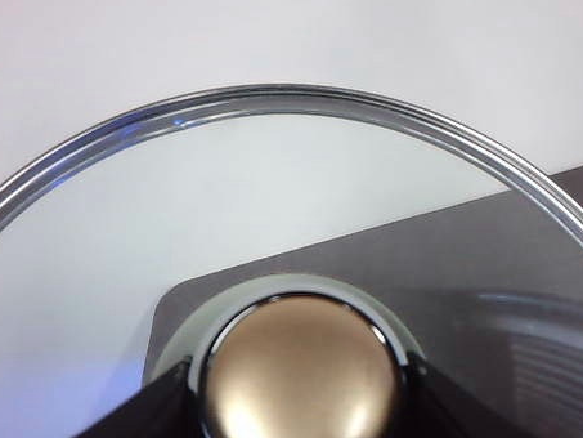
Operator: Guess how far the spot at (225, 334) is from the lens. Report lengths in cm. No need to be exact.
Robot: 11 cm
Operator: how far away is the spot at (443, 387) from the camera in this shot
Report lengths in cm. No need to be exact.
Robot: 11 cm
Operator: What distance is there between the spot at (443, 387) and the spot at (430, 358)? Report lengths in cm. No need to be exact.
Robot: 16 cm
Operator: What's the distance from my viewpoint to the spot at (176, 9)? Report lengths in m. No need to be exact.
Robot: 0.66 m
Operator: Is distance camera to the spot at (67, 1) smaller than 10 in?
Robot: nope
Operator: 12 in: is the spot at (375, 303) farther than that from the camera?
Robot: nope
